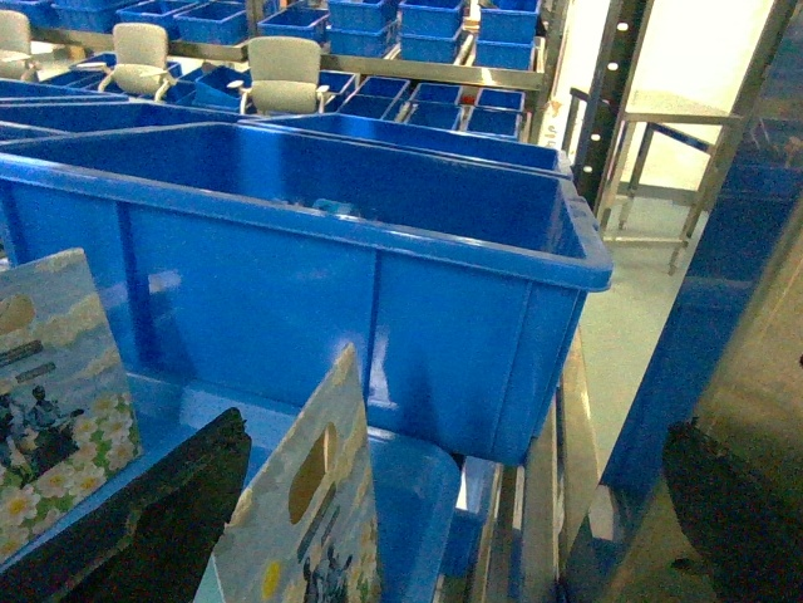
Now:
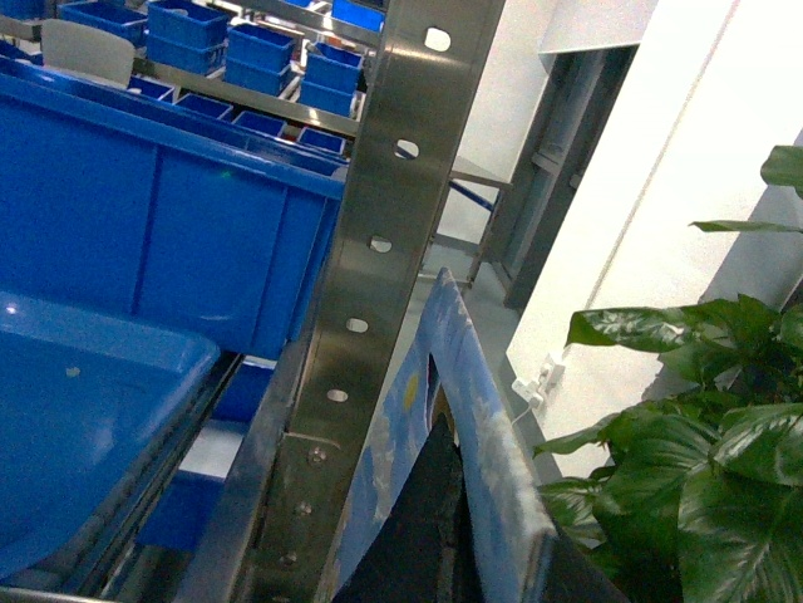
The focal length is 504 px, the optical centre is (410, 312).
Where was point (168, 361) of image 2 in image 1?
[407, 481]
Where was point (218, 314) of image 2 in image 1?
[452, 419]
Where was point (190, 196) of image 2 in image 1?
[415, 298]
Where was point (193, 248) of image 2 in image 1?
[422, 352]
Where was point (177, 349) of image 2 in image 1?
[414, 468]
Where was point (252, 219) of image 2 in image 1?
[488, 317]
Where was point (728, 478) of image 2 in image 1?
out of view
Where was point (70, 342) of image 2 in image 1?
hidden
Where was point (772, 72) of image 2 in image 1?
out of view
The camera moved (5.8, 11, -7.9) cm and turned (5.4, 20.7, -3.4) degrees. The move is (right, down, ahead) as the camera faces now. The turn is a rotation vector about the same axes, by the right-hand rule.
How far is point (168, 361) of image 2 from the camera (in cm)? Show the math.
Match in image 1: (407, 481)
Lens distortion: small
With the camera's turn undone = (407, 481) rotated by (-5.4, -20.7, 3.4) degrees = (199, 545)
Parallax in y = 545 − 361 = 184 px
Pixels from centre = 545 − 312 = 233 px
Depth = (focal length × move down − pixels from centre × move ahead) ÷ parallax = (504 × 11 − 233 × (-7.9)) ÷ 184 = (5544 − (-1840.7)) ÷ 184 = 7384.7 ÷ 184 = 40.1 cm
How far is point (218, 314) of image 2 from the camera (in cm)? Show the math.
Match in image 1: (452, 419)
Lens distortion: small
With the camera's turn undone = (452, 419) rotated by (-5.4, -20.7, 3.4) degrees = (256, 472)
Parallax in y = 472 − 314 = 158 px
Pixels from centre = 472 − 312 = 160 px
Depth = (focal length × move down − pixels from centre × move ahead) ÷ parallax = (504 × 11 − 160 × (-7.9)) ÷ 158 = (5544 − (-1264)) ÷ 158 = 6808 ÷ 158 = 43.1 cm
